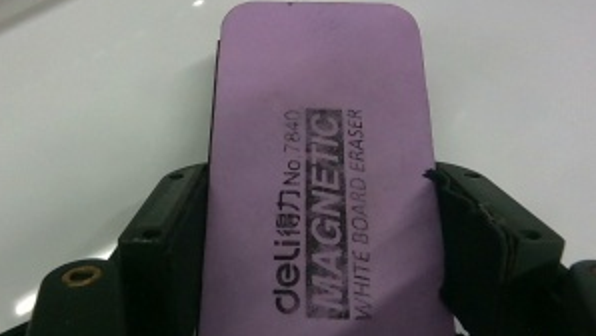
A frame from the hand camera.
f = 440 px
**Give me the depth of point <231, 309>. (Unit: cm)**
7.7 centimetres

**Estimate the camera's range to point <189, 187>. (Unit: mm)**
82 millimetres

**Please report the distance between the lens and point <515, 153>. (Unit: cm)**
13.1 centimetres

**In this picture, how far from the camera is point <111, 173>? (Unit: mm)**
126 millimetres

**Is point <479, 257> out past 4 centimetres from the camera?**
yes

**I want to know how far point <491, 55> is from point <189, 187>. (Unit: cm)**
11.1 centimetres

